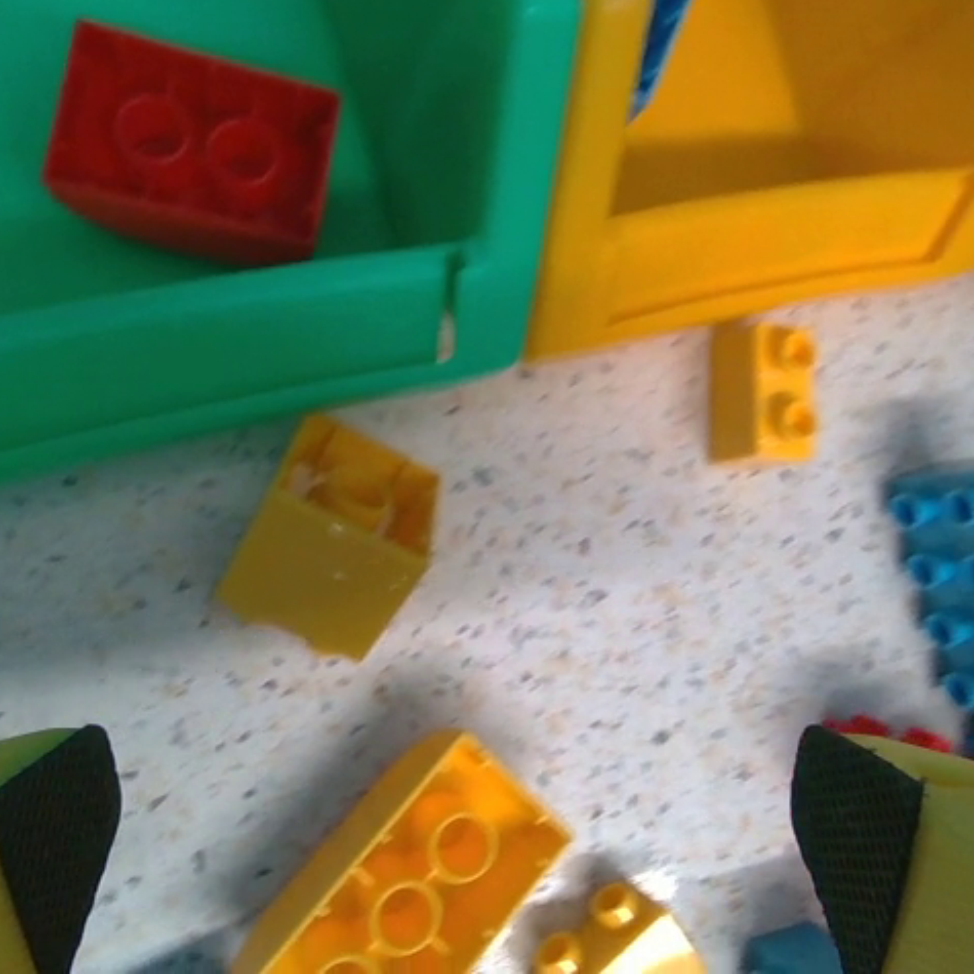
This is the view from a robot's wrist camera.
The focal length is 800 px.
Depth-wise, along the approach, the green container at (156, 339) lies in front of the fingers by 2 inches.
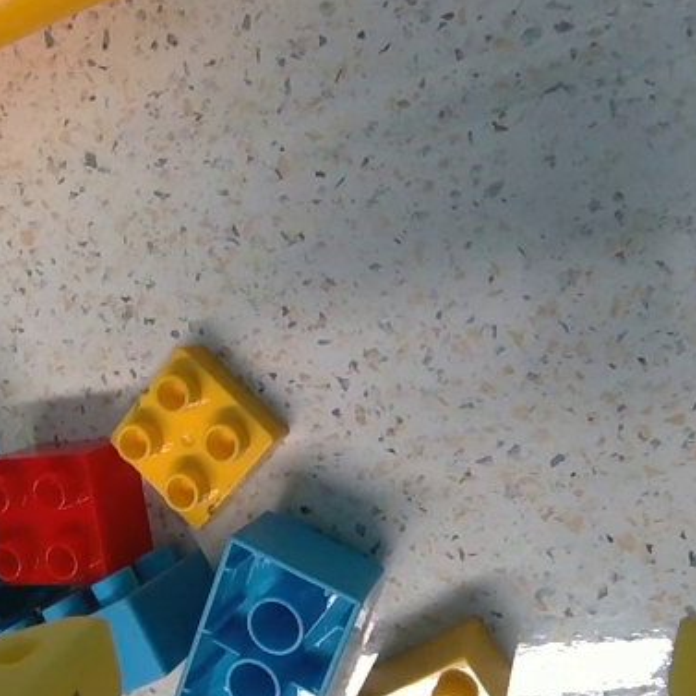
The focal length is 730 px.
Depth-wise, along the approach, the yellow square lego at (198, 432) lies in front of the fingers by 3 inches.
